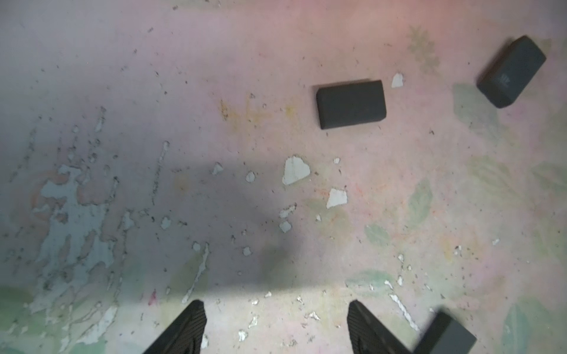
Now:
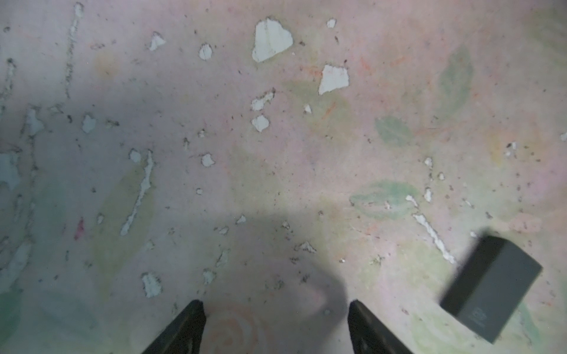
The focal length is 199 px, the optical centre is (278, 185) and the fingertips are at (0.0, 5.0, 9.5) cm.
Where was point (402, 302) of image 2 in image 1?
out of view
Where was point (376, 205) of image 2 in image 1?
[364, 286]
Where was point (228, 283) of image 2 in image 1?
[256, 340]
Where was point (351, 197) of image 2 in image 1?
[346, 281]
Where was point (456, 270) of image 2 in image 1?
[419, 335]
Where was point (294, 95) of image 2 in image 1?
[309, 208]
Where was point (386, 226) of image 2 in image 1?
[370, 302]
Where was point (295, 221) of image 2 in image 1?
[306, 297]
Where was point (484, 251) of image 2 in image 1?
[437, 323]
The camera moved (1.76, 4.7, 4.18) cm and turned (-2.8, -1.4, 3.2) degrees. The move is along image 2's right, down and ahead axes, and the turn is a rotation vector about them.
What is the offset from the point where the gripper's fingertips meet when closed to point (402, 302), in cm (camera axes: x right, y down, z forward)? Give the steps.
Match in image 1: out of view, so can't triangulate
Depth by eye ~ 10.1 cm
Right of the camera ~ 6.3 cm
Down from the camera ~ 5.6 cm
From the fingertips = (right, down, depth) - fingertips = (6.3, 5.6, 10.1) - (0.0, 5.0, 9.5) = (6.3, 0.6, 0.6) cm
Between the fingers? no
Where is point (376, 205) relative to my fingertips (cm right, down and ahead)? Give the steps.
Match in image 1: (364, 286)
Lens distortion: small, but non-square pixels can throw off triangulation
Depth by eye ~ 9.8 cm
Right of the camera = (x - centre x) * depth / focal length = (376 - 278) * 9.8 / 199 = 4.8 cm
Down from the camera = (y - centre y) * depth / focal length = (205 - 185) * 9.8 / 199 = 1.0 cm
From the fingertips = (right, down, depth) - fingertips = (4.8, 1.0, 9.8) - (0.0, 5.0, 9.5) = (4.8, -4.0, 0.3) cm
Between the fingers? no
